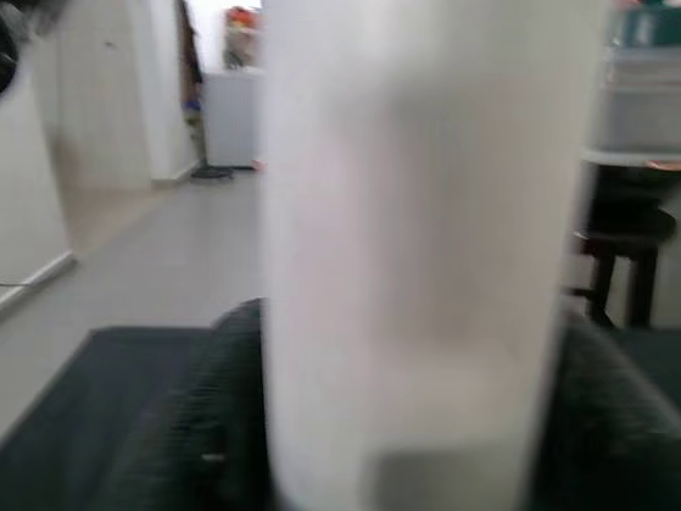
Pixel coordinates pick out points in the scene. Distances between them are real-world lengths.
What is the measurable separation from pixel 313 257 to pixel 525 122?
1.04 inches

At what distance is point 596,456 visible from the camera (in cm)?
6.0

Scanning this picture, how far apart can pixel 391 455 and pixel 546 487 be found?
2.5 centimetres

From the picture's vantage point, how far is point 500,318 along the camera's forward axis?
2.13 inches

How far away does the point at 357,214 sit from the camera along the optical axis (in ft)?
0.171

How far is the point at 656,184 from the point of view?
0.804m

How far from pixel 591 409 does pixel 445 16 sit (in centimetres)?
5.0

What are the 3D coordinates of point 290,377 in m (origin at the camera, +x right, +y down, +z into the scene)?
(-0.006, 0.014, 0.058)

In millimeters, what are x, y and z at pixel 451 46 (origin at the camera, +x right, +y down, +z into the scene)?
(11, -20, 47)

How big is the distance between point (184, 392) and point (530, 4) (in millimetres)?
58

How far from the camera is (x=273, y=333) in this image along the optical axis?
60 millimetres

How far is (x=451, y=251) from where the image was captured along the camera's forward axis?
5.2cm

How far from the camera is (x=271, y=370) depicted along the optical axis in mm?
62

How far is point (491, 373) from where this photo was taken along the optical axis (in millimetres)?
55

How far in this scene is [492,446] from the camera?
58mm

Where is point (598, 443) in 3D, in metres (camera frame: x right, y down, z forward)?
(0.032, 0.023, 0.060)

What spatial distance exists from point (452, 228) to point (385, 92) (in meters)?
0.016

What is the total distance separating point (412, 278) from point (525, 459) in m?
0.031
